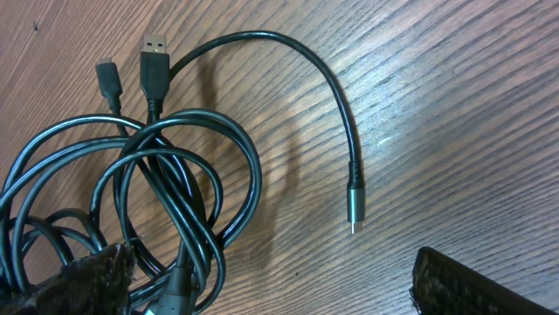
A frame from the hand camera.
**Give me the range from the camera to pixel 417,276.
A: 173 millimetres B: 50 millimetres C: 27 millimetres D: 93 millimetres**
D

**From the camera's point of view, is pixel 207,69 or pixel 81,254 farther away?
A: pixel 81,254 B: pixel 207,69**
A

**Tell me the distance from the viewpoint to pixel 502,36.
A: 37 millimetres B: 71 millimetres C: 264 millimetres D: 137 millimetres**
D

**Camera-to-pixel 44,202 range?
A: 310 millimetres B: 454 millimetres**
A

